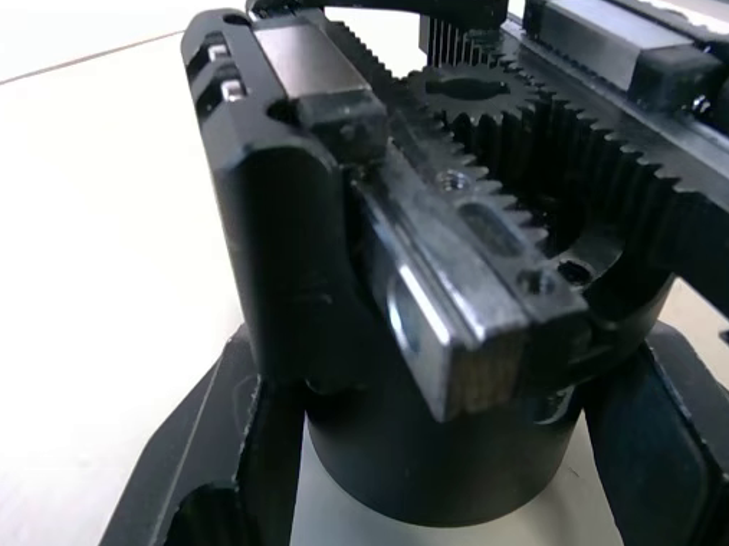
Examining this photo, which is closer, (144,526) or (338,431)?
(144,526)

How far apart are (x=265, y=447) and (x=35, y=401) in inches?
2.47

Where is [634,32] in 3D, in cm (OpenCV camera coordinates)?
(3.1, -2.8, 6.4)

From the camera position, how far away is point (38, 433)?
0.100 metres

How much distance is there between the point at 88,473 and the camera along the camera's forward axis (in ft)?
0.310

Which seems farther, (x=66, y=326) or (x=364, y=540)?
(x=66, y=326)

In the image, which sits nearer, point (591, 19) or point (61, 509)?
point (591, 19)

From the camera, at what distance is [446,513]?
0.086m

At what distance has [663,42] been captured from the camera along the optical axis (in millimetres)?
62

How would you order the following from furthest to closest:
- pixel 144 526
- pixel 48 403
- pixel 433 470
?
pixel 48 403 → pixel 433 470 → pixel 144 526

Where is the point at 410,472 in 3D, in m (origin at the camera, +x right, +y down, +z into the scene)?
(0.006, 0.028, 0.078)

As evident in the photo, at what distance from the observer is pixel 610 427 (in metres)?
0.074

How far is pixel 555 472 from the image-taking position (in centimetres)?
9.3

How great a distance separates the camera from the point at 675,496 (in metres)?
0.061

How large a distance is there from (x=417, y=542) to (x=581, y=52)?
0.243 feet

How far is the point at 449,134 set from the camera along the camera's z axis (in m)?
0.060

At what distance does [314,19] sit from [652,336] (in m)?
0.058

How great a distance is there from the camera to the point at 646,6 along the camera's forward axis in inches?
2.72

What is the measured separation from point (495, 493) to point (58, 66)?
213 mm

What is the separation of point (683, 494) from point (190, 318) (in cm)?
9.3

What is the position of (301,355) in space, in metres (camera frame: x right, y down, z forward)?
(-0.007, 0.009, 0.062)

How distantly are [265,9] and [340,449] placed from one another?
0.062 metres

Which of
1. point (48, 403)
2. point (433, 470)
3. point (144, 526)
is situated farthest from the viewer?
point (48, 403)
